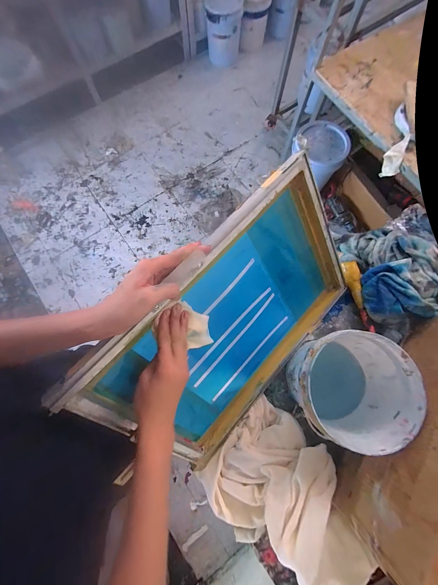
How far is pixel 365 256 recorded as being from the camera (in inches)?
26.69

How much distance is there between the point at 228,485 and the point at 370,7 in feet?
8.509

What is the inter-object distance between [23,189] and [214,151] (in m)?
1.492

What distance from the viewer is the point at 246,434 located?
0.539 meters

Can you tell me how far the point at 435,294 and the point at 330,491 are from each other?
1.775ft

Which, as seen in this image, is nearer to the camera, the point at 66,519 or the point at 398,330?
the point at 66,519

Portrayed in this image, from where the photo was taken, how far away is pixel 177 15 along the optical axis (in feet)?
6.235

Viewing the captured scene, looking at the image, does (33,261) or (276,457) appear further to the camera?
(33,261)

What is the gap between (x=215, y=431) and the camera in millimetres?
554

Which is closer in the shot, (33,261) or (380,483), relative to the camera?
(380,483)

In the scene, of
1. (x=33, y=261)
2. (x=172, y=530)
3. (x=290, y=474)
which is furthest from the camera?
(x=33, y=261)

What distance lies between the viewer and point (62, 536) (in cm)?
35.2

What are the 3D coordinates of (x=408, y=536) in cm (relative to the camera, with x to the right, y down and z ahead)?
(27.3, 35.1, 33.5)

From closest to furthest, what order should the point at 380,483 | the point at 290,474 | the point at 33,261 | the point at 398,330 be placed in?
1. the point at 380,483
2. the point at 290,474
3. the point at 398,330
4. the point at 33,261

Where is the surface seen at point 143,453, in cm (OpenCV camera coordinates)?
(-11.7, 24.9, 36.1)

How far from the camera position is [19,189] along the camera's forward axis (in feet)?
5.784

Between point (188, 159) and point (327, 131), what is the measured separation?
1027mm

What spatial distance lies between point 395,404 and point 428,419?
0.214ft

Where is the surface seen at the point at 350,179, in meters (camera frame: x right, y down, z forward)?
(0.810, -0.693, 1.429)

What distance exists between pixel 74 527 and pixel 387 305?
31.04 inches

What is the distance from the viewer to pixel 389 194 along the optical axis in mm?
1433

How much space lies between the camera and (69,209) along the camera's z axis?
1711 millimetres

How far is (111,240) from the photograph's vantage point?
1.657m
